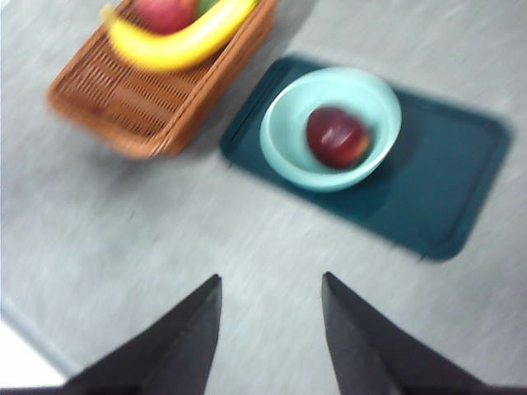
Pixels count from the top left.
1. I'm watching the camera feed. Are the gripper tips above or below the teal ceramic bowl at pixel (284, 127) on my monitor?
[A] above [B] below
B
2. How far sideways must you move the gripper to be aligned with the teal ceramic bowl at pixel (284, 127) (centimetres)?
Right by 1.4 centimetres.
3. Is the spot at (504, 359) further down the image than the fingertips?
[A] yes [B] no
A
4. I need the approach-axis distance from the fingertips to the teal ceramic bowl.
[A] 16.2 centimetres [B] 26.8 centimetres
B
